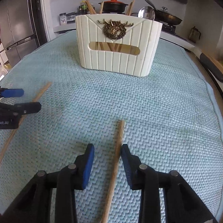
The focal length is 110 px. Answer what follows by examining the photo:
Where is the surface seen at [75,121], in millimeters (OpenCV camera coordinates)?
(-51, 13, 143)

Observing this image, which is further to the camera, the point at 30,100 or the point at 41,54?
the point at 41,54

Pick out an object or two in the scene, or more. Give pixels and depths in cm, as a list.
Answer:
- cream ribbed utensil holder (117,56): 18.3 cm
- brass deer emblem (114,29): 13.5 cm

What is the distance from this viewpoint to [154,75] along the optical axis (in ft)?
0.736

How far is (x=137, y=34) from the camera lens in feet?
0.450

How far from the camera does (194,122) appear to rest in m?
0.152

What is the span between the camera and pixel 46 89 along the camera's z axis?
0.597ft

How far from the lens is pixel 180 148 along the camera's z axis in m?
0.125

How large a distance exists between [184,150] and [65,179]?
15.7cm

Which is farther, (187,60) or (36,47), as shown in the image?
(36,47)

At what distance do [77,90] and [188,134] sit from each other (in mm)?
206

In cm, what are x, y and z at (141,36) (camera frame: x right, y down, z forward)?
(5.1, -12.6, 13.8)

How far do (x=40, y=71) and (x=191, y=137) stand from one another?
375 millimetres

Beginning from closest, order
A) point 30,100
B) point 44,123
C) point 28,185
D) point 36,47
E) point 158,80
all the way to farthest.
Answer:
point 28,185
point 44,123
point 30,100
point 158,80
point 36,47

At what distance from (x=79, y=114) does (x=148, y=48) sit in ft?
0.534

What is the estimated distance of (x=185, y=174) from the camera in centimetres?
10.1

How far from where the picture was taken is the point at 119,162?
114 mm

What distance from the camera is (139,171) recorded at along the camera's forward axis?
68 millimetres
